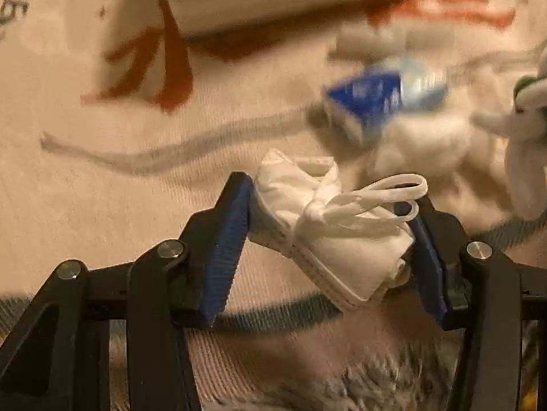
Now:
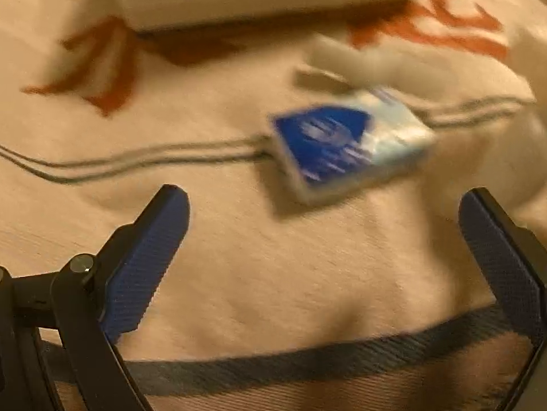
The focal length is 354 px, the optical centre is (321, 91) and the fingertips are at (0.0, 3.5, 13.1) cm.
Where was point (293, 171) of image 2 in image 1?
[352, 122]
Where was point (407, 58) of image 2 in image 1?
[417, 33]
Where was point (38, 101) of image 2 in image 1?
[99, 106]
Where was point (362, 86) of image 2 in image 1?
[387, 57]
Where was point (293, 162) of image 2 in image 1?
[351, 115]
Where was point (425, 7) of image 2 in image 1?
out of view
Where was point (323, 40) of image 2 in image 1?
[346, 27]
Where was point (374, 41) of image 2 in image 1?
[389, 22]
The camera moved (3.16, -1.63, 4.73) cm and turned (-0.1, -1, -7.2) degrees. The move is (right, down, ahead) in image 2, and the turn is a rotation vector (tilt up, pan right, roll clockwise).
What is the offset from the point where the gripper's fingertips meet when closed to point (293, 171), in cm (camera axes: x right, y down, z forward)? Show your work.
Same point in image 1: (352, 122)
Lens distortion: small
Without the rotation = (352, 122) rotated by (0.1, 1, 7.2) degrees = (354, 125)
Disparity in x = 354 - 293 = 61 px
Pixels from centre = 354 - 321 = 33 px
Depth = (focal length * move right - pixels from centre * move ahead) / disparity = (354 * 3.16 - 33 * 4.73) / 61 = (1118.64 - 156.09) / 61 = 962.55 / 61 = 15.8 cm
Right of the camera = (x - centre x) * depth / focal length = (293 - 321) * 15.8 / 354 = -1.2 cm
Down from the camera = (y - centre y) * depth / focal length = (171 - 91) * 15.8 / 354 = 3.6 cm
Offset = (right, down, depth) - fingertips = (-1.2, 3.6, 15.8) - (0.0, 3.5, 13.1) = (-1.2, 0.1, 2.7) cm
Between the fingers? no
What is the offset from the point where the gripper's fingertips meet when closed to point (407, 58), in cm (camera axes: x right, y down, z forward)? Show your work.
Same point in image 1: (417, 33)
Lens distortion: too large to triangulate
Estimated depth ≈ 22.7 cm
Right of the camera = (x - centre x) * depth / focal length = (407 - 321) * 22.7 / 354 = 5.5 cm
Down from the camera = (y - centre y) * depth / focal length = (58 - 91) * 22.7 / 354 = -2.1 cm
Offset = (right, down, depth) - fingertips = (5.5, -2.1, 22.7) - (0.0, 3.5, 13.1) = (5.5, -5.6, 9.6) cm
Between the fingers? no
